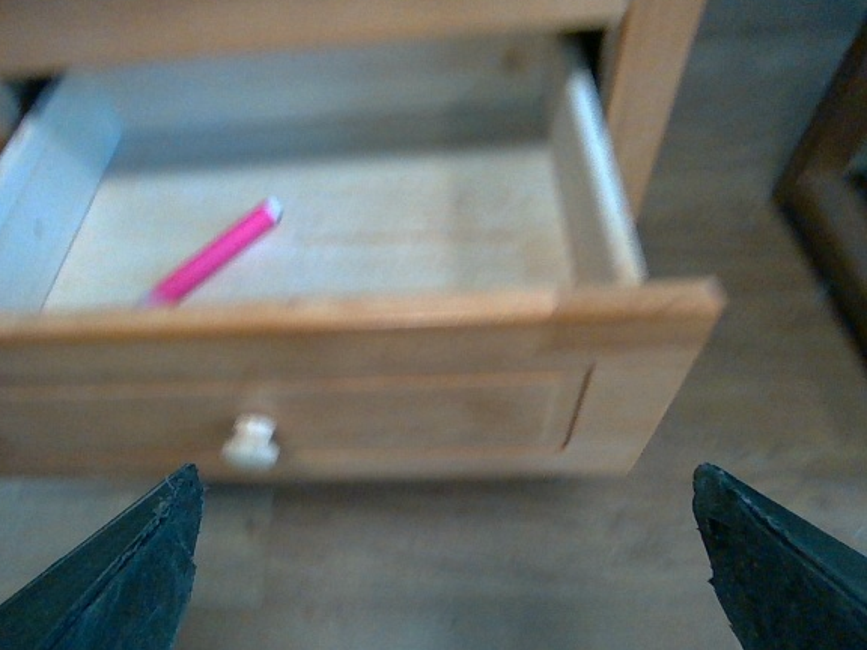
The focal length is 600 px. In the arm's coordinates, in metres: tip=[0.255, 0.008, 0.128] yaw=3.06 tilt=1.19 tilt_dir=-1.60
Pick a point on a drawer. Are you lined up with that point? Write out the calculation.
Drawer: at (295, 384)
Going straight down, the gripper lands: below the picture
Error right in the picture ~ -0.060 m
Error up in the picture ~ 0.094 m
Picture right, in the arm's axes = (cos(yaw), sin(yaw)) = (cos(3.06), sin(3.06)) = (-0.997, 0.082)
Picture up, in the arm's axes = (-sin(yaw), cos(yaw)) = (-0.082, -0.997)
Move = error right * picture right + error up * picture up = -0.060 * (-0.997, 0.082) + 0.094 * (-0.082, -0.997) = (0.052, -0.099) m
New position = tip + move = (0.255, 0.008) + (0.052, -0.099) = (0.307, -0.091) m
Distance to move = sqrt(0.052**2 + (-0.099)**2) = 0.112 m
Lined up (within 0.02 m)? 0.112 >= 0.02, so no
